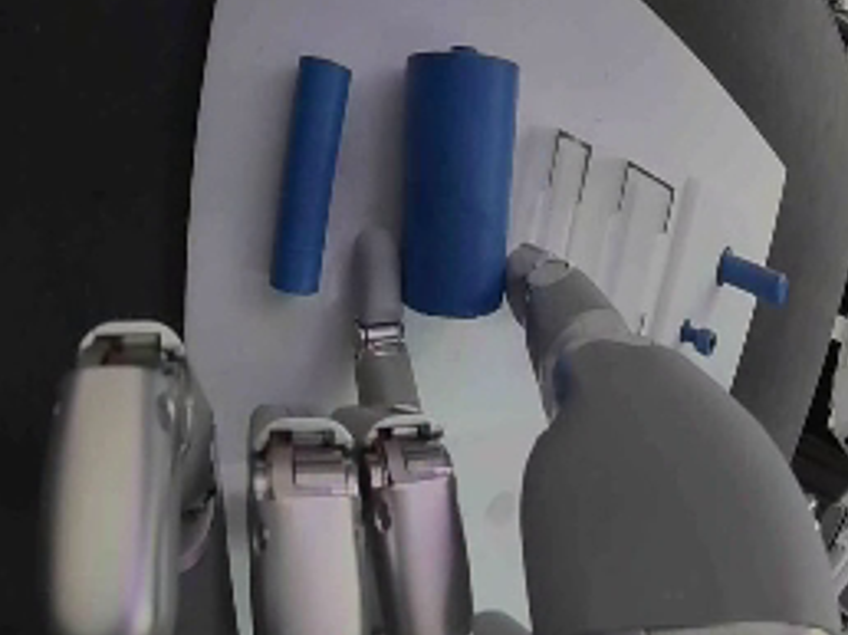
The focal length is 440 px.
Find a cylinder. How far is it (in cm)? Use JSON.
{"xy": [461, 106], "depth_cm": 11.3}
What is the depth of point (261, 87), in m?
0.105
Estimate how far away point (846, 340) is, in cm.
100.8
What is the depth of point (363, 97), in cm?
12.2
